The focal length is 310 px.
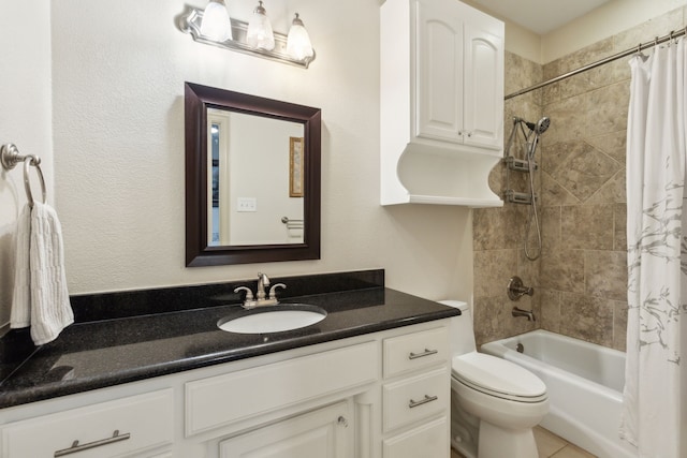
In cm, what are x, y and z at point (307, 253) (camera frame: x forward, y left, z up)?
(153, 18, -12)

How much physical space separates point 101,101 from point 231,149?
0.47m

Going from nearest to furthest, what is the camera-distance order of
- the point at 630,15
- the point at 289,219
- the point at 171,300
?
the point at 171,300, the point at 289,219, the point at 630,15

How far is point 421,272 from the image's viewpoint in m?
1.89

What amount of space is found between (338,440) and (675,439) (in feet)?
4.99

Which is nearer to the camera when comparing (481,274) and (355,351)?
(355,351)

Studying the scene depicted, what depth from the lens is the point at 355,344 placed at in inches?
41.9

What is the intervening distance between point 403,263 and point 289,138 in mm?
934

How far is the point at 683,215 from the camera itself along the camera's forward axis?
1.47 meters

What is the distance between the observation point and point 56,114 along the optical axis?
1.08m

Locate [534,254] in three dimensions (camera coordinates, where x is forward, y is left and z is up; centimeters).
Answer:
(244, -148, -20)

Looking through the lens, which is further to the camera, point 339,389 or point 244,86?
point 244,86

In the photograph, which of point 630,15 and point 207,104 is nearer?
point 207,104

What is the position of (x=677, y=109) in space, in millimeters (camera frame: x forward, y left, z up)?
(1468, -1567, 558)

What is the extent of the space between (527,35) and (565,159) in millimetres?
1011

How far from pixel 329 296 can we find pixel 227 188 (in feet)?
2.24

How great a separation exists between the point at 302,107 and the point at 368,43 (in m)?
0.57

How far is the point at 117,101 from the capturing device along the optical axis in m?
1.16

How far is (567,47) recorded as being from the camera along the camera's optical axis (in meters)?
2.37

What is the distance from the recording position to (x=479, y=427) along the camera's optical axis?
1656mm

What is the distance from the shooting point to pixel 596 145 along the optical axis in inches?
85.7

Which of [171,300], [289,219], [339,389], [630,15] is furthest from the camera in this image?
[630,15]

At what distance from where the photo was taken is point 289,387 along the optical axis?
0.95m
